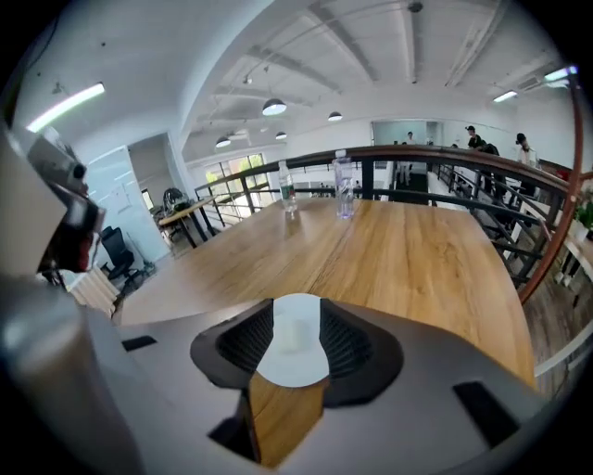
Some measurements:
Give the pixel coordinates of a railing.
(x=418, y=153)

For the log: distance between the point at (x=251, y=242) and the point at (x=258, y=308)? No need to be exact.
around 0.42 meters

